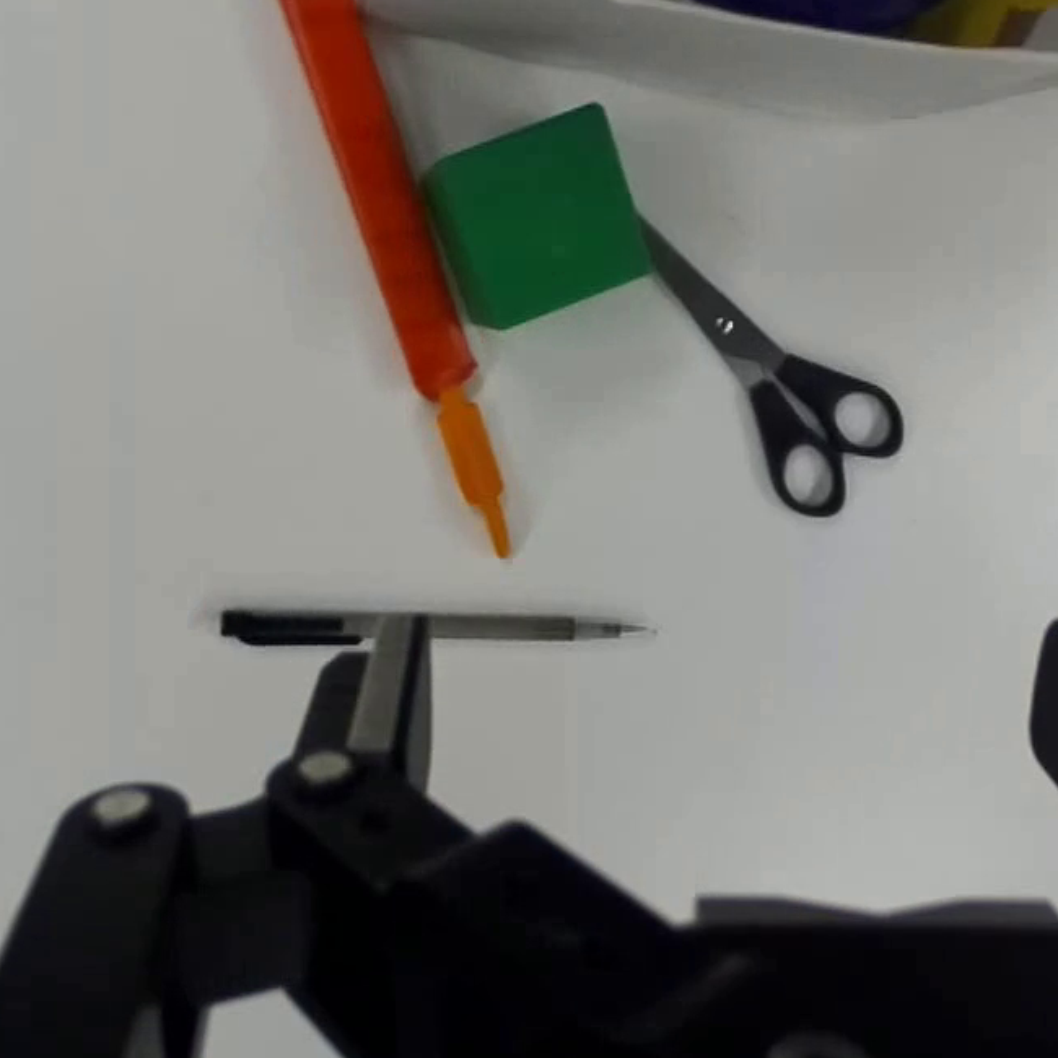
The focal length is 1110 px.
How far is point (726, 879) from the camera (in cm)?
42.4
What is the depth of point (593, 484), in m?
0.384
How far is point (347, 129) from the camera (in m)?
0.332
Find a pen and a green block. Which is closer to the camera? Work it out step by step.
Pen: at (261, 627), depth ≈ 37.1 cm
Green block: at (529, 199), depth ≈ 31.3 cm
Comparison: 31.3 < 37.1
Closer: green block
